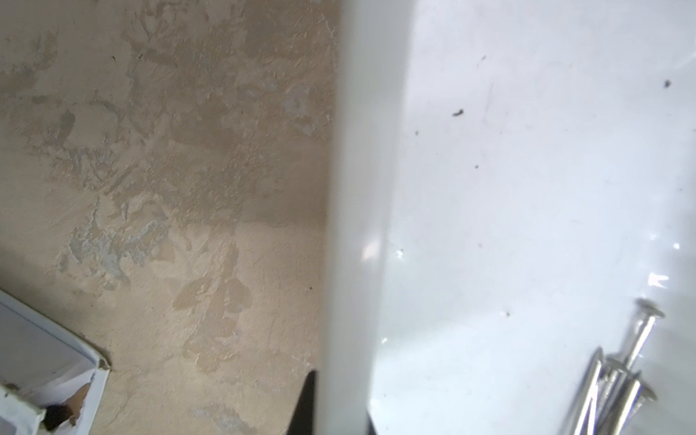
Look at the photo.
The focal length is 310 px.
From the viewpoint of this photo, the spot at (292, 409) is 18 cm away.
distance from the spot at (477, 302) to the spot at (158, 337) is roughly 18 cm
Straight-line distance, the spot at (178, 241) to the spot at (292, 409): 11 cm.
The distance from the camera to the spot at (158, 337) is 18 cm.
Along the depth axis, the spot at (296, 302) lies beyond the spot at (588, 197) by 6 cm.
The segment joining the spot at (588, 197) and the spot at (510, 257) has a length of 3 cm.
